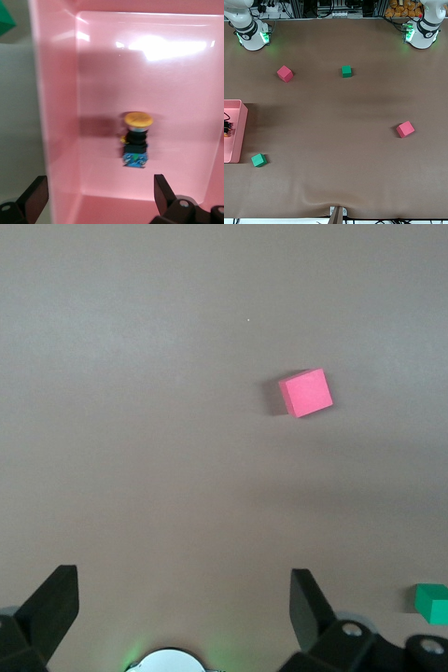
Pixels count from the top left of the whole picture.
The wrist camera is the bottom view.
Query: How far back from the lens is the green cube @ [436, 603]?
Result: 64.4 centimetres.
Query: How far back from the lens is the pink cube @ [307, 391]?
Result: 56.2 centimetres.
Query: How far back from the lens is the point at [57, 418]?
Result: 62.1 centimetres.
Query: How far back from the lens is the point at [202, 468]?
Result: 64.2 centimetres.
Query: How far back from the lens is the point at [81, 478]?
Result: 64.2 centimetres.
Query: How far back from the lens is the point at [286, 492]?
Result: 65.3 centimetres.
